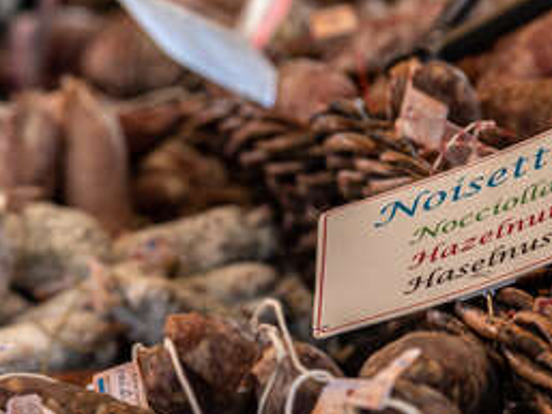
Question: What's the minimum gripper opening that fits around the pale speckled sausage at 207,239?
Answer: It measures about 1.3 inches.

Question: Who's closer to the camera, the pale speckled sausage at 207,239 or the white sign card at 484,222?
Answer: The nearer one is the white sign card.

